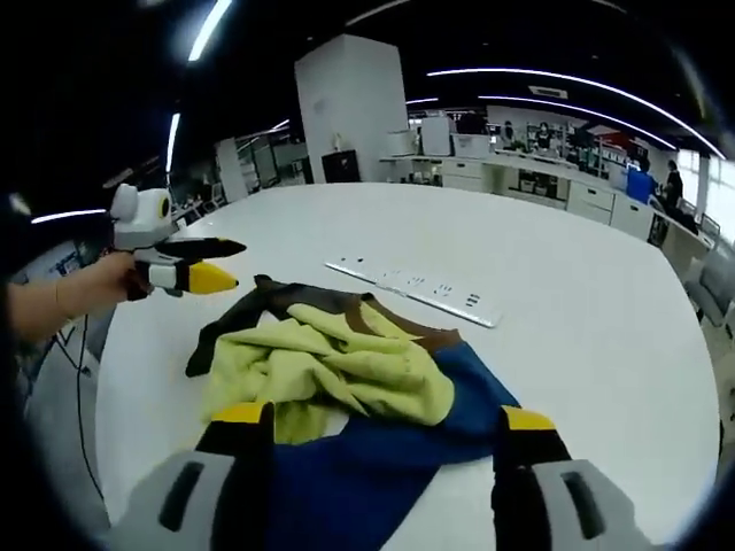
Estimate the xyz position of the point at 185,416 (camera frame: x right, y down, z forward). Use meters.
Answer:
(-0.220, 0.137, 0.185)

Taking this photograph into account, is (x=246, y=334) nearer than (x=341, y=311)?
Yes

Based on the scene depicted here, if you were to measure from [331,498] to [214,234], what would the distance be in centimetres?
101.6

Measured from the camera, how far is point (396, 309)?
29.9 centimetres

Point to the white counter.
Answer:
(598, 299)

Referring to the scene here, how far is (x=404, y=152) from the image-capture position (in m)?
2.10

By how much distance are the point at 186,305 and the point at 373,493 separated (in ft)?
1.56

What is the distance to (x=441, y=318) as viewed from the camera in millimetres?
277

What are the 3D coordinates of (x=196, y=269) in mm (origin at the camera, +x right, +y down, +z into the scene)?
(-161, -24, 171)

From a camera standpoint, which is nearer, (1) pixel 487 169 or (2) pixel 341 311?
(2) pixel 341 311

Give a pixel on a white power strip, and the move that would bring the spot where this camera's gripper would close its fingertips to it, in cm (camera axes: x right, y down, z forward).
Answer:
(419, 290), offset (4.4, -6.2, 19.4)

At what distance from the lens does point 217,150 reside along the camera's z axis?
408.2 cm

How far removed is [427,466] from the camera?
0.14 meters

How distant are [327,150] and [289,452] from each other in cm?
299.1

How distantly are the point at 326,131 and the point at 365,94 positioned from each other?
0.64 metres

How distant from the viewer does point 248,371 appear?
18.1 cm

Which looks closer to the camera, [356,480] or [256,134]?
[356,480]

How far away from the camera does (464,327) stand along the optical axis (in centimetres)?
25.9

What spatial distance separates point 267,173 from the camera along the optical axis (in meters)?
5.13
